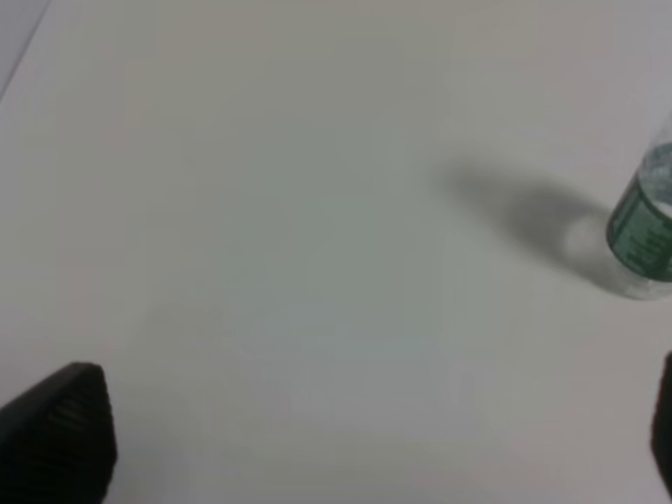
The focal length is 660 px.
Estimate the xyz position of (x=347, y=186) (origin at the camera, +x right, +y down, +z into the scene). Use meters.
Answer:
(0.008, -0.045, 0.453)

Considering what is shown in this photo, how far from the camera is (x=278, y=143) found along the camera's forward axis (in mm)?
477

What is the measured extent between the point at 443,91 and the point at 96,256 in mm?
277

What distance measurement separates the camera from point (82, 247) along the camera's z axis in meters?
0.421

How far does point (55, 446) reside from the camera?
0.104 metres

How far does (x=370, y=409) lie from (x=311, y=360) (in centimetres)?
4.4

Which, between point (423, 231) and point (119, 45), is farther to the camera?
point (119, 45)

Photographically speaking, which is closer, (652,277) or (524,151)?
(652,277)

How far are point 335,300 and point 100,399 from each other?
281 millimetres

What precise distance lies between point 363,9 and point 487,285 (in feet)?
0.936

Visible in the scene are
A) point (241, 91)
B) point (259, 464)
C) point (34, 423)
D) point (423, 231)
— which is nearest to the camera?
point (34, 423)

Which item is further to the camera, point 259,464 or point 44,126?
point 44,126

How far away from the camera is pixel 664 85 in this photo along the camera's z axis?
1.646ft

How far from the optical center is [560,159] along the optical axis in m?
0.462

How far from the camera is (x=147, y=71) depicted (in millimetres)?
525

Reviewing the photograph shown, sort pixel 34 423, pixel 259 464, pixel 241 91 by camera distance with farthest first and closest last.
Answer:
pixel 241 91 → pixel 259 464 → pixel 34 423

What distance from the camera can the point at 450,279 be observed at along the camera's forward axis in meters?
0.409

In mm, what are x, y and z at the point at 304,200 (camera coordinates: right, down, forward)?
(-21, -35, 446)

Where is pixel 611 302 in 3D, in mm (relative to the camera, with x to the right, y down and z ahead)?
(165, 30, 398)

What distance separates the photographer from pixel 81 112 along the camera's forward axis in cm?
49.7

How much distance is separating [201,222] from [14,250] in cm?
11.5

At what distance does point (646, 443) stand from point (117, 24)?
50.0 centimetres

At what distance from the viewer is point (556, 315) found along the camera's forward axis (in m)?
0.393
